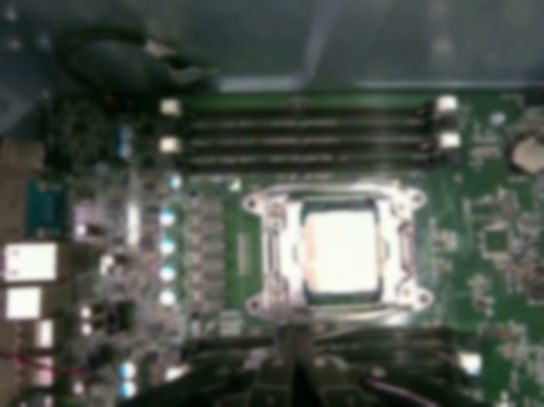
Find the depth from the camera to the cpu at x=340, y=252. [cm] ~18.1 cm
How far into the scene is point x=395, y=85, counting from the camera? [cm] ~19.3 cm
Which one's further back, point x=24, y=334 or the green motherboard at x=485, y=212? the green motherboard at x=485, y=212
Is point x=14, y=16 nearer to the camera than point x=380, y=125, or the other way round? point x=14, y=16
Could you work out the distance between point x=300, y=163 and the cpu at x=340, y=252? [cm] ~5.4 cm
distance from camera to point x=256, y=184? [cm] ~19.1 cm
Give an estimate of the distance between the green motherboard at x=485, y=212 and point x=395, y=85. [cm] ~9.1 cm
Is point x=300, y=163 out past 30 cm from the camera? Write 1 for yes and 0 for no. 0
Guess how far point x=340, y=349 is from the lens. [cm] ~18.2 cm
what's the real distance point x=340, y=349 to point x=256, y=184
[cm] ~10.2 cm
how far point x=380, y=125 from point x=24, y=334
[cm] ~21.6 cm
